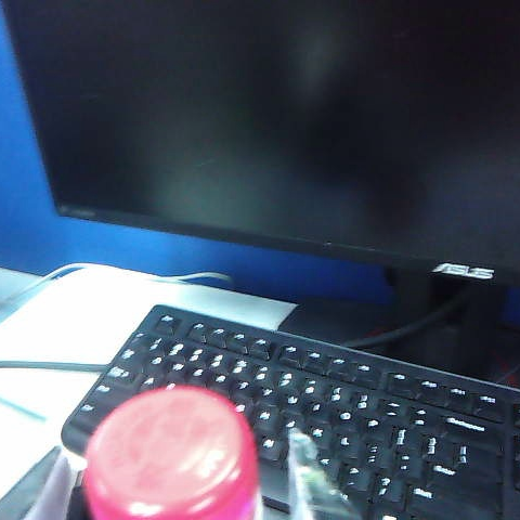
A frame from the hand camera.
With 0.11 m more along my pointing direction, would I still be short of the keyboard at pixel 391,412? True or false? true
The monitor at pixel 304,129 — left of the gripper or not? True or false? false
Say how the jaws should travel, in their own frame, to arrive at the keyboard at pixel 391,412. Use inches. right by 4.8 in, down by 7.4 in, forward by 7.0 in
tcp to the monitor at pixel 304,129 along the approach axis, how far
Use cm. around 22.6 cm
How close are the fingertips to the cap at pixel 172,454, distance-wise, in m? around 0.006 m
